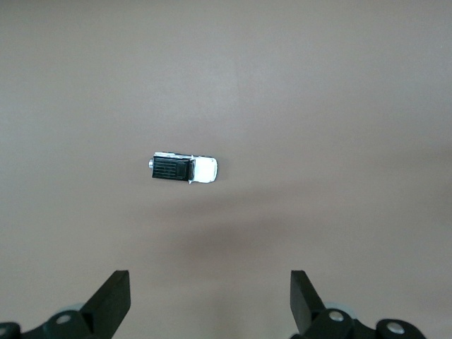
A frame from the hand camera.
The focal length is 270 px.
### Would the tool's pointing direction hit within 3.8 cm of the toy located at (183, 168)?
no

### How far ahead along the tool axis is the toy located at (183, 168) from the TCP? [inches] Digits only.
14.3

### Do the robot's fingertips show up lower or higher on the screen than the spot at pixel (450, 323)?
higher

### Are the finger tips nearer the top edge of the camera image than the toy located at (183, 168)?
no

